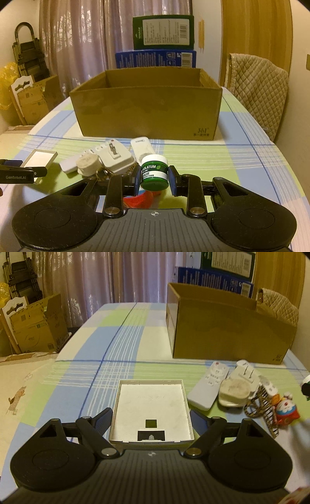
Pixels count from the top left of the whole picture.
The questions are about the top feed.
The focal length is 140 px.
| range to the cardboard box @ <147, 108> | 29 cm |
| greater camera distance (the green salve jar @ <154, 172>, point <238, 58>) | Point <238, 58> |
| camera depth of point <56, 61> | 137 cm |
| point <207, 96> camera depth | 26 cm |
| 3D dist point <140, 26> to the cardboard box @ <147, 108> | 32 cm |
| closer: point <112, 201> or point <140, 26> | Point <112, 201> |
